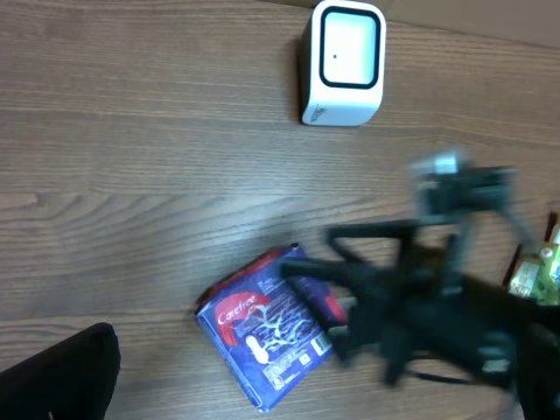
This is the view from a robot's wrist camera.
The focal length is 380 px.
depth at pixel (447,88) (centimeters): 53.3
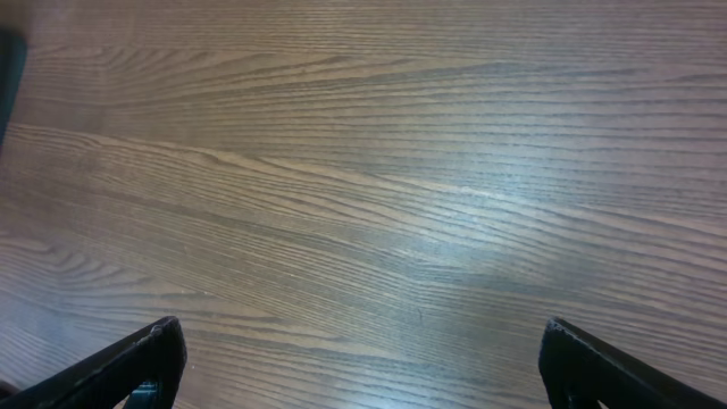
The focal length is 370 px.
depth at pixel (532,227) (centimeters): 31.7
